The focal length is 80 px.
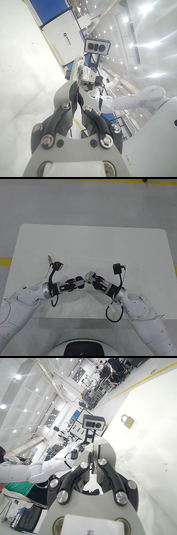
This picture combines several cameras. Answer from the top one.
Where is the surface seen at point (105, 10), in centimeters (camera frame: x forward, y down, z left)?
(442.0, -442.4, -96.1)

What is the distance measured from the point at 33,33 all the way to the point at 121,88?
21.968ft

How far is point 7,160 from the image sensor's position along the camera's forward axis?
0.112 m

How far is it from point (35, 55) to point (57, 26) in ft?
9.340

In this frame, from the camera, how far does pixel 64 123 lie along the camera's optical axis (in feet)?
0.265

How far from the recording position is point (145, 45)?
404.8 cm

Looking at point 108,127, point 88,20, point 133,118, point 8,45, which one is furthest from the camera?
point 133,118

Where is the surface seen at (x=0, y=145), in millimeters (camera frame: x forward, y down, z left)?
(110, 101, 153)

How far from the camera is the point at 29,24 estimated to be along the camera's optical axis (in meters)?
0.377

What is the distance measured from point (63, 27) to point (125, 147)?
3194 millimetres

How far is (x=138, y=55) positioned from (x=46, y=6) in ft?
15.627

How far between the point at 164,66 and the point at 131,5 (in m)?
3.150

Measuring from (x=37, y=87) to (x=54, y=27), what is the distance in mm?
3023

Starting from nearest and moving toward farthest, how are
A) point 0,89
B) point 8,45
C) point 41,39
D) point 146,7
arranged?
point 0,89, point 8,45, point 41,39, point 146,7

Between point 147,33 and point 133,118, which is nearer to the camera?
point 147,33

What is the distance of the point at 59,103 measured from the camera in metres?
0.094

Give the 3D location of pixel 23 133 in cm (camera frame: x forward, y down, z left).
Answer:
(16.2, 10.3, 14.8)

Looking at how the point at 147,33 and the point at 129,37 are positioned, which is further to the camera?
the point at 129,37

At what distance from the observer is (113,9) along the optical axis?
4.409 m

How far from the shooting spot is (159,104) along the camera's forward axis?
0.434 meters

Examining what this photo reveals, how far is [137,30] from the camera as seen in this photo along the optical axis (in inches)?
157.37

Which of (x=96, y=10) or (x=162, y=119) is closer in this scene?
(x=162, y=119)

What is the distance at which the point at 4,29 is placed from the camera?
7.99 inches
